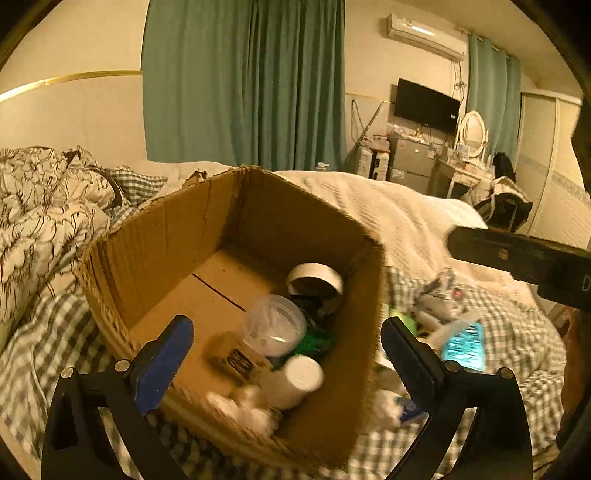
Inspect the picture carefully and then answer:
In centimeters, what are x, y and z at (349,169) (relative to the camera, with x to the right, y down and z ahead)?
(61.5, -81.3, 206.0)

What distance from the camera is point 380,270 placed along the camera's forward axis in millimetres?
239

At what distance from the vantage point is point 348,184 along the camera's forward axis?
60.7cm

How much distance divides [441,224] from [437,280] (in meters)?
0.28

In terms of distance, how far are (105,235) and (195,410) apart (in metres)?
0.14

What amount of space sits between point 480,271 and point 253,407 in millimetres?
554

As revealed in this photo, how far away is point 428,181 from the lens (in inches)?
70.27

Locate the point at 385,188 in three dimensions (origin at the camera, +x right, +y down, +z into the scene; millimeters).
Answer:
(283, -185, 591)

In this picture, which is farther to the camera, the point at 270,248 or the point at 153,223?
the point at 270,248

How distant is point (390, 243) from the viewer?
456mm

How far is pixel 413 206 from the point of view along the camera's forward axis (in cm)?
53.1

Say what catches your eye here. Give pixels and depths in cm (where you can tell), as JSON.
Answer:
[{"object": "white bottle", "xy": [296, 380], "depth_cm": 16.1}, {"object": "checked bedcover", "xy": [44, 332]}, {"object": "clear lidded tub", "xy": [275, 325]}, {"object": "tape roll", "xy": [315, 284]}, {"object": "teal pack", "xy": [464, 347], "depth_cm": 21.6}, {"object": "cardboard box", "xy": [177, 236], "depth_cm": 24.0}]

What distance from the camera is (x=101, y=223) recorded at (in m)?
0.29

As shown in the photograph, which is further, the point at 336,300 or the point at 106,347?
the point at 336,300

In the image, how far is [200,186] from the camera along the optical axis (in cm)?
23.4

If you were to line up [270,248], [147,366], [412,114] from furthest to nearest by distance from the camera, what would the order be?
[412,114]
[270,248]
[147,366]

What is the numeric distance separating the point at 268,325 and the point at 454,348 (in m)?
0.24

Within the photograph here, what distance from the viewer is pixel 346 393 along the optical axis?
0.468 feet
